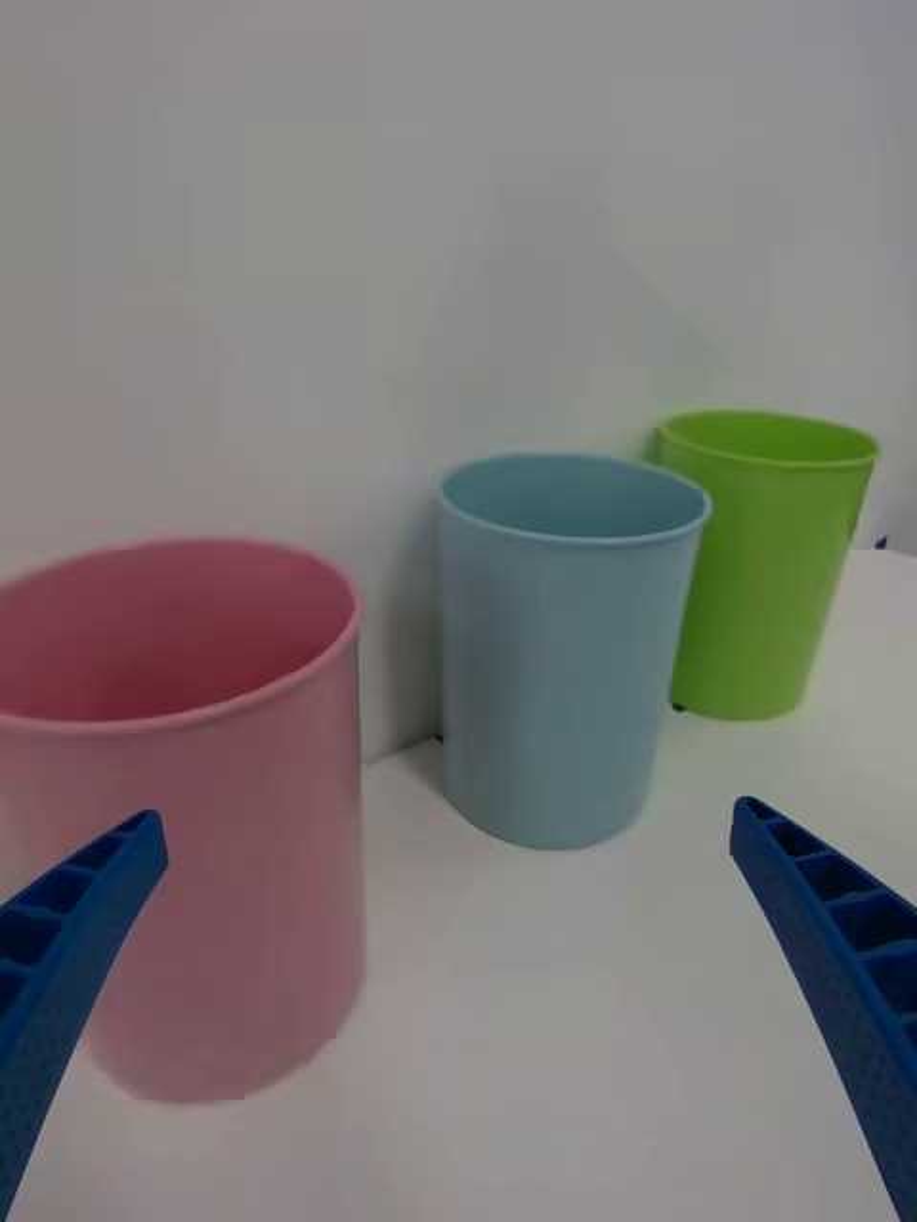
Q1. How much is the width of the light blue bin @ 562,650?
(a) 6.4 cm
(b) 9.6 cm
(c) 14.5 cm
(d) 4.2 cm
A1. c

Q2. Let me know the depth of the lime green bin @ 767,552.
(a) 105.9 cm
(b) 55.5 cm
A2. b

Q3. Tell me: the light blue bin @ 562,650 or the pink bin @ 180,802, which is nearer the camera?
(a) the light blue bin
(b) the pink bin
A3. b

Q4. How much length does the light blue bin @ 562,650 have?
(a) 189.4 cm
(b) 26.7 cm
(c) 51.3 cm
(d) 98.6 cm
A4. b

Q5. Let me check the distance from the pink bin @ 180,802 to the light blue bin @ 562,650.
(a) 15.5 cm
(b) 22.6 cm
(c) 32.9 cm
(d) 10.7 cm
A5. b

